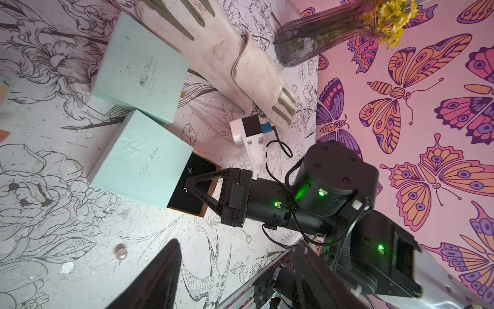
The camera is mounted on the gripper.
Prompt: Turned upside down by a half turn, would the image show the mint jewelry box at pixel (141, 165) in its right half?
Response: Yes.

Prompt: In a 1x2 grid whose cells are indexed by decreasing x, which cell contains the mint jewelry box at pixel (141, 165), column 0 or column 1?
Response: Column 1.

